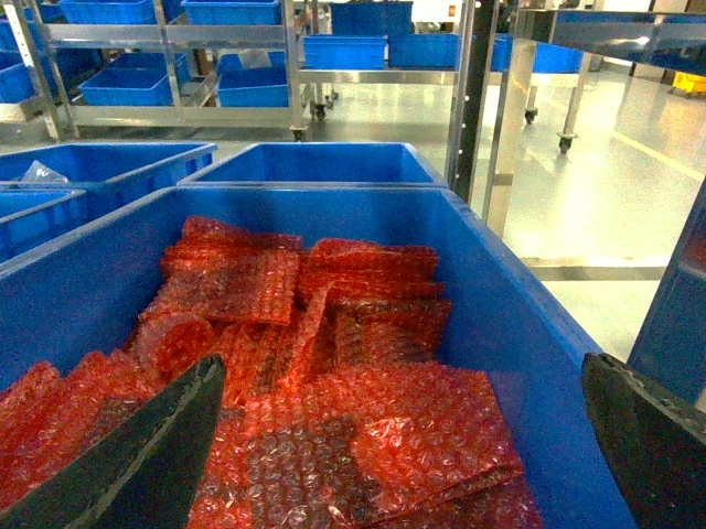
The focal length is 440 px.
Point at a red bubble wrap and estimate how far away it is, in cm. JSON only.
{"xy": [172, 342], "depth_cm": 33.7}
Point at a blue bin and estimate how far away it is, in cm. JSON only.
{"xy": [266, 164], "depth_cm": 97.7}
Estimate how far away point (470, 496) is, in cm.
22.8
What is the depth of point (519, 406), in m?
0.254
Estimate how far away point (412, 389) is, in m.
0.285
